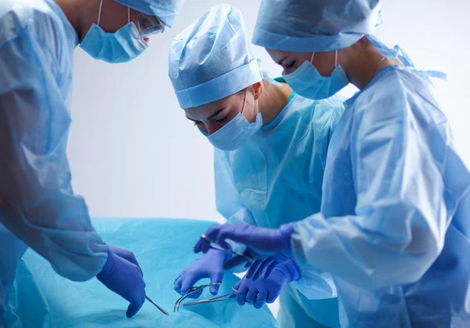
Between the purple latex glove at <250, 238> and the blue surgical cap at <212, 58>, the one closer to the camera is the purple latex glove.
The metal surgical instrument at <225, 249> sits 1.48 metres from the camera.
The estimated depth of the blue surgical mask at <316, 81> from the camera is 1.50 metres.
